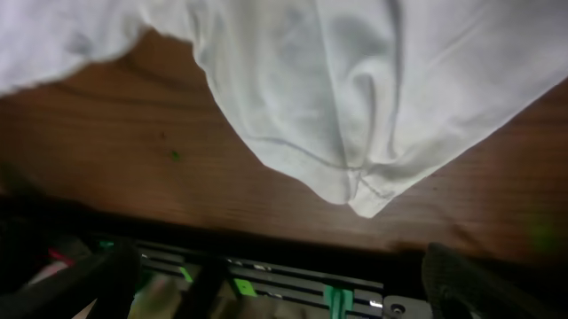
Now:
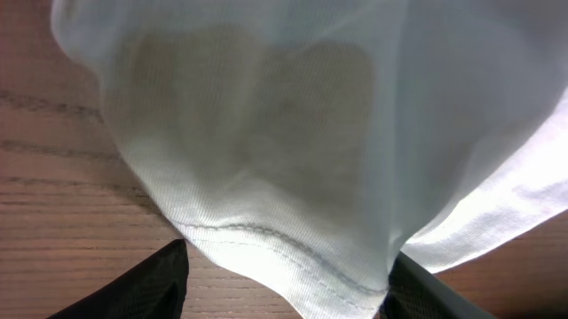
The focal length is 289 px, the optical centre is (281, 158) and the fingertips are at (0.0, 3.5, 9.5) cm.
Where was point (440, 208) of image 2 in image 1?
[373, 128]
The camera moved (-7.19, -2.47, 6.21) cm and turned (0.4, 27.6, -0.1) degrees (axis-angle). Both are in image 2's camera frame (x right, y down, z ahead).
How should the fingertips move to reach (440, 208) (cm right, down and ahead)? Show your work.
Same point in image 1: (373, 128)
Lens distortion: small
With the camera's turn undone = (373, 128) rotated by (-0.4, -27.6, 0.1) degrees = (230, 131)
Shift in x = 230 - 440 = -210 px
Pixels from centre = 230 - 281 = -51 px
Depth = (focal length × move right - pixels from centre × move ahead) / shift = (289 × (-7.19) - (-51) × 6.21) / (-210) = (-2077.91 - (-316.71)) / (-210) = -1761.2 / (-210) = 8.4 cm
Right of the camera = (x - centre x) × depth / focal length = (440 - 281) × 8.4 / 289 = 4.6 cm
Down from the camera = (y - centre y) × depth / focal length = (208 - 158) × 8.4 / 289 = 1.5 cm
Offset = (right, down, depth) - fingertips = (4.6, 1.5, 8.4) - (0.0, 3.5, 9.5) = (4.6, -2.0, -1.1) cm
Between the fingers? no
